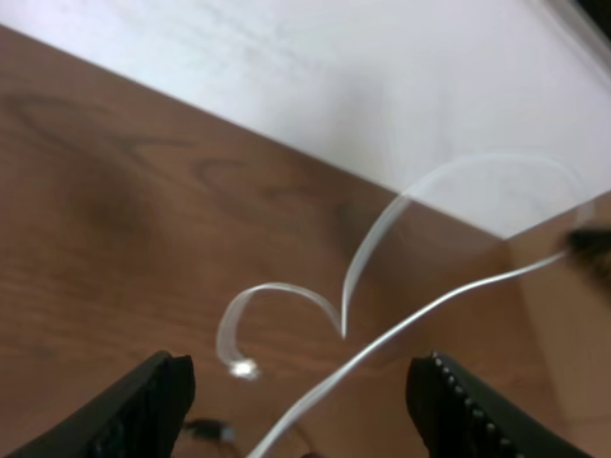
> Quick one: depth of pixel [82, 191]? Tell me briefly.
From the lens, pixel [82, 191] is about 0.427 metres away.
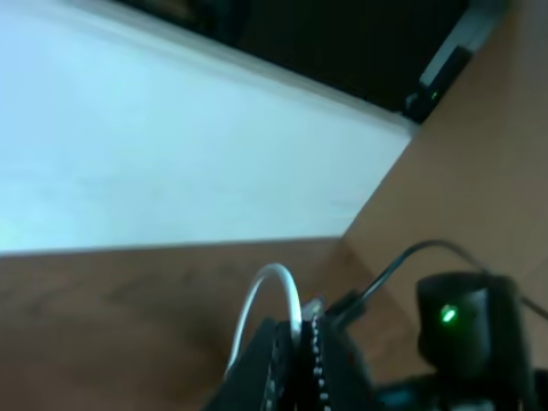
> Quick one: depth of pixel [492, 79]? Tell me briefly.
From the lens, pixel [492, 79] is about 0.797 metres away.
